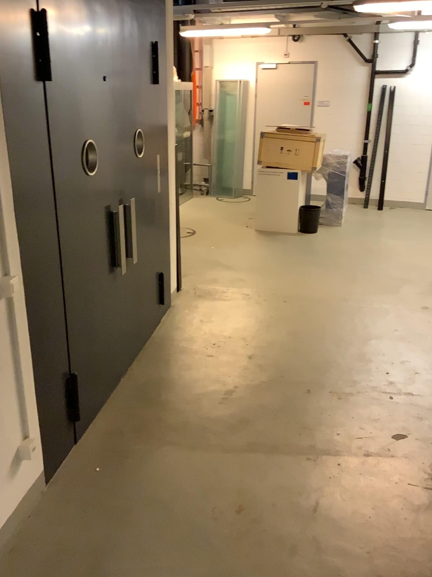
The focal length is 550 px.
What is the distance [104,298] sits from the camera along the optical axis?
3405 millimetres

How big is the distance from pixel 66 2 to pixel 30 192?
3.11 ft

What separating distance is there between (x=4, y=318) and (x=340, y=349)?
9.05ft

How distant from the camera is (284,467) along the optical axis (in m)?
2.92

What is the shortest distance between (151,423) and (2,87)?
79.9 inches

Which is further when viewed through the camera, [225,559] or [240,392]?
[240,392]

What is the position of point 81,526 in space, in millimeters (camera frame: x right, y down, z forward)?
(-613, 1084, 2510)

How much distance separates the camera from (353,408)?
137 inches

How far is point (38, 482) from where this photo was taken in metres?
2.68

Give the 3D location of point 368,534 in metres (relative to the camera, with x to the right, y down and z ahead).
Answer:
(0.69, 1.11, 2.50)

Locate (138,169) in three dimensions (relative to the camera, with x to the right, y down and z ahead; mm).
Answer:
(-562, -857, 3922)

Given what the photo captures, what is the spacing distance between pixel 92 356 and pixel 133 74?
1907mm

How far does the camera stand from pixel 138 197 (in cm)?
399

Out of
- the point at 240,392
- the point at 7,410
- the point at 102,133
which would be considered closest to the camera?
the point at 7,410

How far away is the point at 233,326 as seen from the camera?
4630mm

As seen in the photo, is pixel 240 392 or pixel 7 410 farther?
pixel 240 392

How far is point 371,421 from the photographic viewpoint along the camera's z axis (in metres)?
3.34

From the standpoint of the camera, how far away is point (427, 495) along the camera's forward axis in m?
2.74

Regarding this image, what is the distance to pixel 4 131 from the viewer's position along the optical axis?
215 centimetres

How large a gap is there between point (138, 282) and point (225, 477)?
175 centimetres

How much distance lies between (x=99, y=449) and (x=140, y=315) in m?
1.39

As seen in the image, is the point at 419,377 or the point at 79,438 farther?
the point at 419,377

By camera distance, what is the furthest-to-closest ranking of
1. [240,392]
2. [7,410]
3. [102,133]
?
[240,392] → [102,133] → [7,410]
